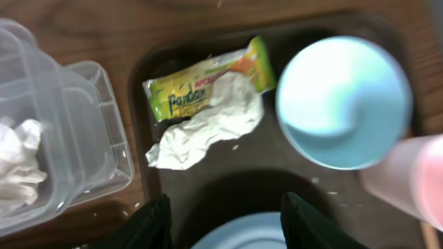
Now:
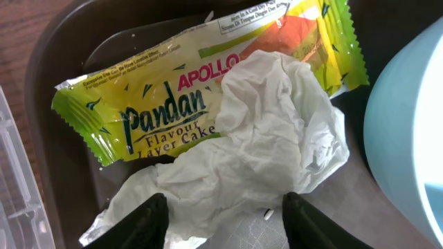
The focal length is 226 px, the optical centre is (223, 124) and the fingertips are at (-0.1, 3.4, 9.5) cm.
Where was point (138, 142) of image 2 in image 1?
[175, 110]
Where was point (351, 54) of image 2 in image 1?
[269, 75]
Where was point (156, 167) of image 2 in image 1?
[182, 122]
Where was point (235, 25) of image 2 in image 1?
[221, 60]
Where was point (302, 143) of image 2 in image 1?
[246, 110]
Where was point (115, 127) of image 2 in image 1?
[165, 103]
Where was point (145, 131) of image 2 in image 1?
[178, 105]
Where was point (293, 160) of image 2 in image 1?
[241, 117]
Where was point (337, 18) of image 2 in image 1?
[264, 59]
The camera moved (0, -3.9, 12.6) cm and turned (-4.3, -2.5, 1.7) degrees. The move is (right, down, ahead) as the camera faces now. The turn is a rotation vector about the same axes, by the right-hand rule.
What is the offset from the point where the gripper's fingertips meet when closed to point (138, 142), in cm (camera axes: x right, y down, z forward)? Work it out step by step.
Match in image 1: (175, 110)
Lens distortion: small
Without the rotation = (175, 110) rotated by (4.3, 2.5, -1.7) degrees = (184, 94)
Shift in y = 94 − 142 = -48 px
Pixels from centre = 94 − 124 = -30 px
Depth = (focal length × move down − pixels from centre × move ahead) ÷ shift = (226 × (-3.9) − (-30) × 12.6) ÷ (-48) = (-881.4 − (-378)) ÷ (-48) = -503.4 ÷ (-48) = 10.5 cm
Right of the camera = (x − centre x) × depth ÷ focal length = (138 − 223) × 10.5 ÷ 226 = -3.9 cm
Down from the camera = (y − centre y) × depth ÷ focal length = (142 − 124) × 10.5 ÷ 226 = 0.8 cm
From the fingertips = (right, down, depth) − fingertips = (-3.9, 0.8, 10.5) − (-0.1, 3.4, 9.5) = (-3.8, -2.6, 1.0) cm
Is that point where the fingertips would close? no
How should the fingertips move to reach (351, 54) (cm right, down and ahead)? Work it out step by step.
Match in image 1: (269, 75)
Lens distortion: small
Without the rotation = (269, 75) rotated by (4.3, 2.5, -1.7) degrees = (279, 55)
Shift in x = 279 − 351 = -72 px
Pixels from centre = 279 − 223 = 56 px
Depth = (focal length × move right − pixels from centre × move ahead) ÷ shift = (226 × 0 − 56 × 12.6) ÷ (-72) = (0 − 705.6) ÷ (-72) = -705.6 ÷ (-72) = 9.8 cm
Right of the camera = (x − centre x) × depth ÷ focal length = (351 − 223) × 9.8 ÷ 226 = 5.6 cm
Down from the camera = (y − centre y) × depth ÷ focal length = (54 − 124) × 9.8 ÷ 226 = -3.0 cm
From the fingertips = (right, down, depth) − fingertips = (5.6, -3.0, 9.8) − (-0.1, 3.4, 9.5) = (5.7, -6.4, 0.3) cm
Is that point where the fingertips would close? no
